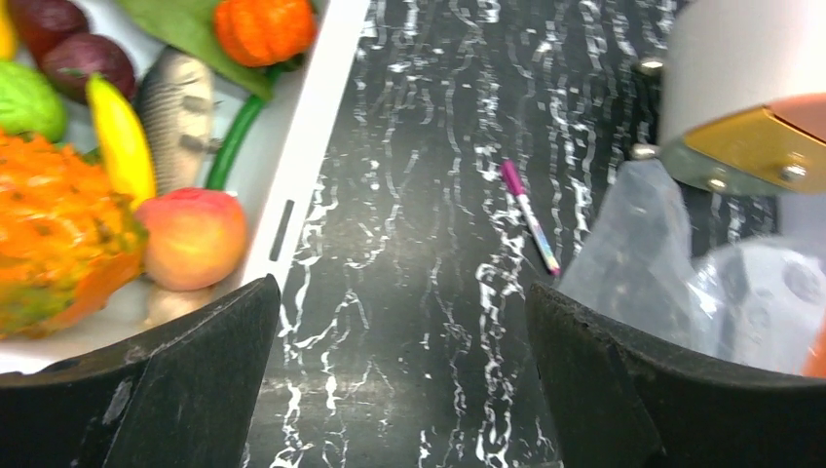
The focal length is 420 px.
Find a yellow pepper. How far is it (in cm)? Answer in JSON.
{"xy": [122, 136], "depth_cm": 28.7}
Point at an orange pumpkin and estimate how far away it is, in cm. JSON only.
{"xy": [265, 28], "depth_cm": 31.0}
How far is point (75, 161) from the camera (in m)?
0.226
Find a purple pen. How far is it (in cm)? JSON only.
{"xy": [511, 177], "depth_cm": 47.1}
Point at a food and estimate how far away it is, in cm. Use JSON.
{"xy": [73, 236], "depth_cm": 20.3}
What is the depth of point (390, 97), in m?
0.437
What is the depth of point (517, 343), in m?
0.462
